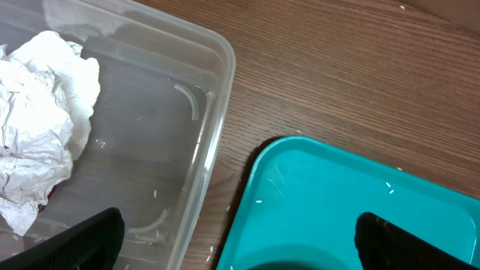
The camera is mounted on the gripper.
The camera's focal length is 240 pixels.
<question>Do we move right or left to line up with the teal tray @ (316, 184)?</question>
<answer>right</answer>
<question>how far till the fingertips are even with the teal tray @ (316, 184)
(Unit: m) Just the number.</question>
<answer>0.14</answer>
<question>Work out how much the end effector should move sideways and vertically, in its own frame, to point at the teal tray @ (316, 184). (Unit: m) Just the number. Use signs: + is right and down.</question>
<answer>0.08, 0.09</answer>
